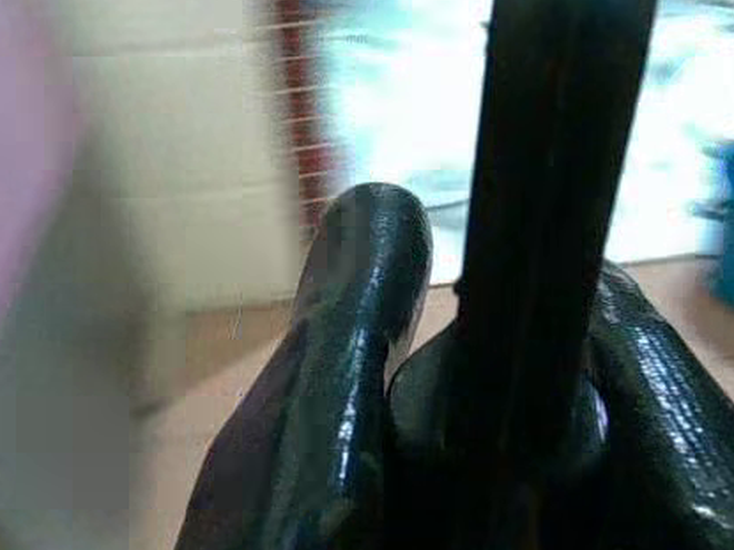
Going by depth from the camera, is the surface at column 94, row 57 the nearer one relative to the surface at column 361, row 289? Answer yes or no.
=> no
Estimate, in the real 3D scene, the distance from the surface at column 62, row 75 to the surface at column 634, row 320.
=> 38.4 inches
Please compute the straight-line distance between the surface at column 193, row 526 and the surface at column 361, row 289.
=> 1.1 inches
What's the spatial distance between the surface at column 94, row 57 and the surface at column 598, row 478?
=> 43.0 inches
